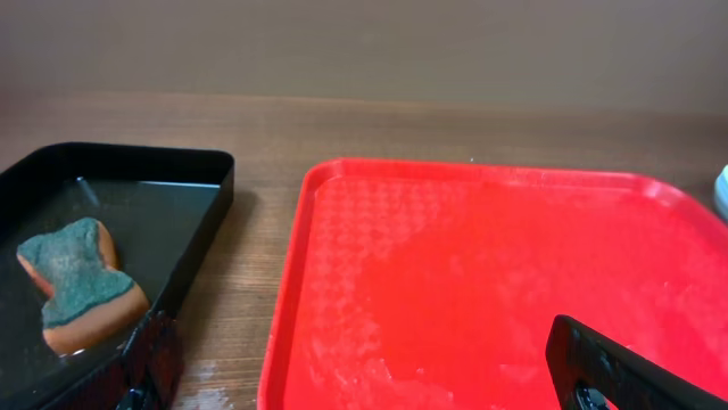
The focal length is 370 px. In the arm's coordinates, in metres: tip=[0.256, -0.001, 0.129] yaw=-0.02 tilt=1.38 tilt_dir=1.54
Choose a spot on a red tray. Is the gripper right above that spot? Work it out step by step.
Red tray: at (446, 252)
Going straight down, the gripper lands: below the image
Error right in the image ≈ 0.079 m
Error up in the image ≈ 0.177 m
Image right, in the arm's axes = (cos(yaw), sin(yaw)) = (cos(-0.02), sin(-0.02)) = (1.000, -0.020)
Image up, in the arm's axes = (-sin(yaw), cos(yaw)) = (0.020, 1.000)
Move = error right * image right + error up * image up = 0.079 * (1.000, -0.020) + 0.177 * (0.020, 1.000) = (0.083, 0.175) m
Target = tip + move = (0.256, -0.001) + (0.083, 0.175) = (0.339, 0.174) m
Distance to move = sqrt(0.083^2 + 0.175^2) = 0.194 m
Lined up (within 0.02 m)? 0.194 >= 0.02, so no
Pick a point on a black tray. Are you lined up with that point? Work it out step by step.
Black tray: at (155, 191)
Going straight down, the gripper lands: below the image
Error right in the image ≈ -0.196 m
Error up in the image ≈ 0.236 m
Image right, in the arm's axes = (cos(yaw), sin(yaw)) = (cos(-0.02), sin(-0.02)) = (1.000, -0.020)
Image up, in the arm's axes = (-sin(yaw), cos(yaw)) = (0.020, 1.000)
Move = error right * image right + error up * image up = -0.196 * (1.000, -0.020) + 0.236 * (0.020, 1.000) = (-0.191, 0.240) m
Target = tip + move = (0.256, -0.001) + (-0.191, 0.240) = (0.065, 0.239) m
Distance to move = sqrt((-0.191)^2 + 0.240^2) = 0.307 m
Lined up (within 0.02 m)? 0.307 >= 0.02, so no
